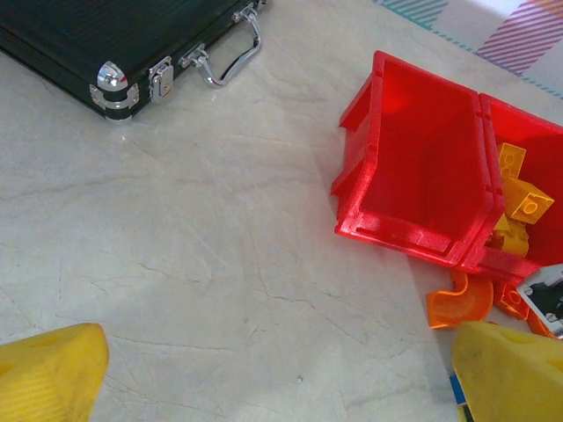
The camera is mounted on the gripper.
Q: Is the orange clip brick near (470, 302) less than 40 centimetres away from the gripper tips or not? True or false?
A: True.
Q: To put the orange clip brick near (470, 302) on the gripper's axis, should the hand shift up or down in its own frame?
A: Down.
